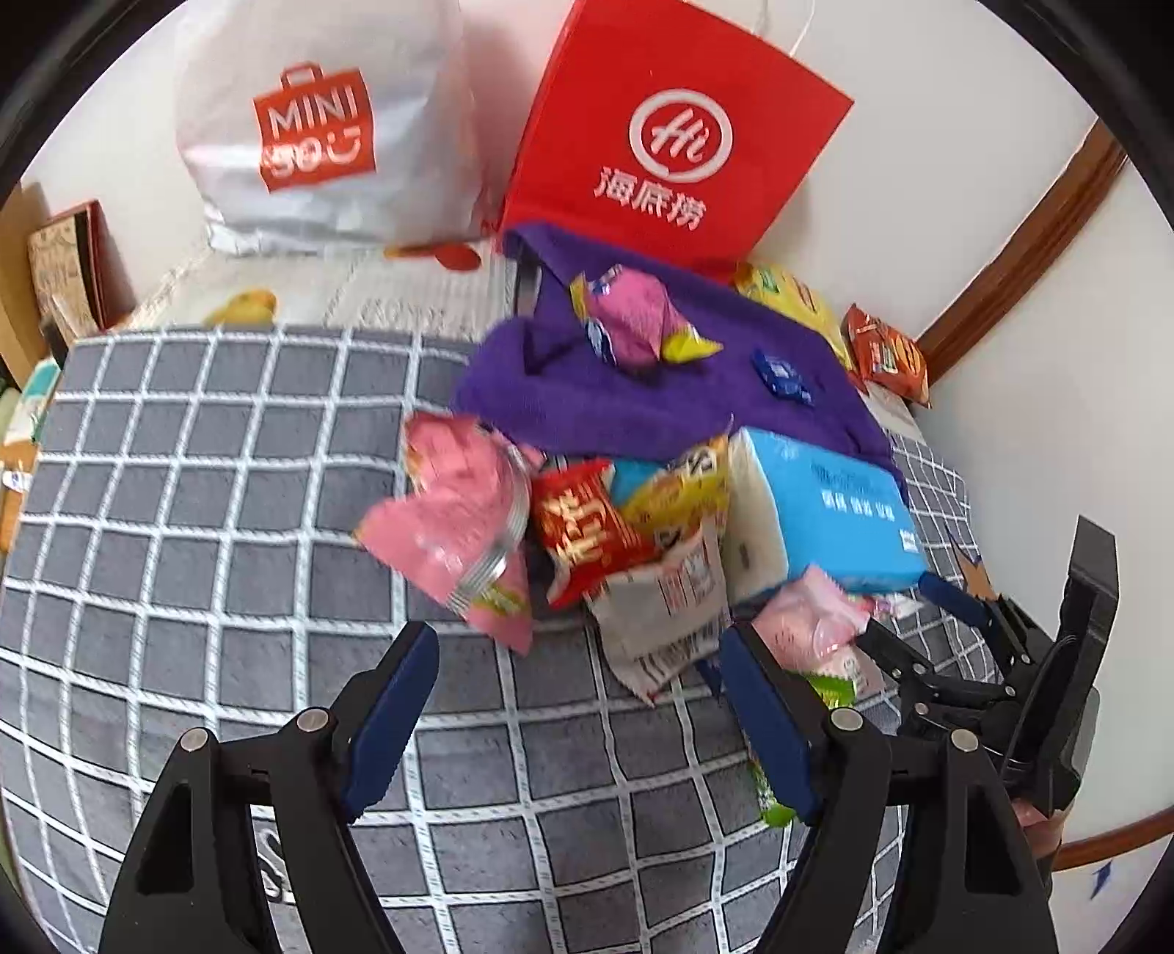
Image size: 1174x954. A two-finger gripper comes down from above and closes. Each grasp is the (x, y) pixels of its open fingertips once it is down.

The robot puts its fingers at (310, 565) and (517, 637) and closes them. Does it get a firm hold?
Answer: No

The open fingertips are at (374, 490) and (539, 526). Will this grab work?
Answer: Yes

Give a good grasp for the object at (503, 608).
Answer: [[373, 499], [547, 547]]

